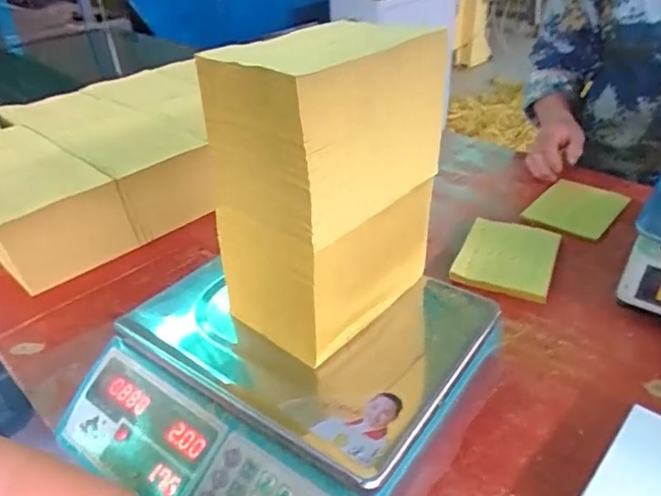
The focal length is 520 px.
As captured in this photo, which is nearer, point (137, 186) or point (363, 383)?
point (363, 383)

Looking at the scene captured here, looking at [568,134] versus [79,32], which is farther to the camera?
[79,32]

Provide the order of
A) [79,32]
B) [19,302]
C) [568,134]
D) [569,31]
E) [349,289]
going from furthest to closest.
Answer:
1. [79,32]
2. [569,31]
3. [568,134]
4. [19,302]
5. [349,289]

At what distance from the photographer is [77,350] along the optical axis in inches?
24.01

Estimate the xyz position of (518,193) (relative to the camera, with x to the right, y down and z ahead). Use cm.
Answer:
(32.9, -9.6, 91.5)

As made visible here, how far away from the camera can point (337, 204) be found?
1.266 feet

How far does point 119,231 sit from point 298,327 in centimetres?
42.4

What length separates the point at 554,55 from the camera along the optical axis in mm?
1081

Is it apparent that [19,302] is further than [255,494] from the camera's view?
Yes

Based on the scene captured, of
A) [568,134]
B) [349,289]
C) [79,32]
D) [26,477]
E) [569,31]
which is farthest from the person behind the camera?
[79,32]

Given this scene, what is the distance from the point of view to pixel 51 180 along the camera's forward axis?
0.731m

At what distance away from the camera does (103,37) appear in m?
1.707

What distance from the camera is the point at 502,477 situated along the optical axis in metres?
0.458

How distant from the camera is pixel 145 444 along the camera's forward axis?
0.439 m

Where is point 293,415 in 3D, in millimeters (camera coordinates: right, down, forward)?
(-28, 128, 398)

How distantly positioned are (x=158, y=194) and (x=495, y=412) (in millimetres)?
520

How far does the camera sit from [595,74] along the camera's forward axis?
1065mm

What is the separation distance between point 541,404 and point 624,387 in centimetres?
8.9

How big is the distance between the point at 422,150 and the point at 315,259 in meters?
0.138

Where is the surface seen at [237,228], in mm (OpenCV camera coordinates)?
(-80, -17, 446)

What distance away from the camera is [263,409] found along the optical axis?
0.404 m

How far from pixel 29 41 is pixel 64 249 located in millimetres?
1719

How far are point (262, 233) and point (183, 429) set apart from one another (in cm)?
17.6
